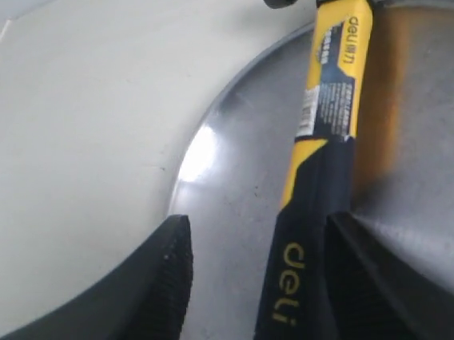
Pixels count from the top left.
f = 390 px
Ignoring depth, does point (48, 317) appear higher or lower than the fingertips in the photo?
lower
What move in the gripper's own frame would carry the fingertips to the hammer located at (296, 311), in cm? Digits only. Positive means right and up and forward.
+1.2, -2.9, +0.3
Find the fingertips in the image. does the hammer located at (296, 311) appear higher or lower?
lower
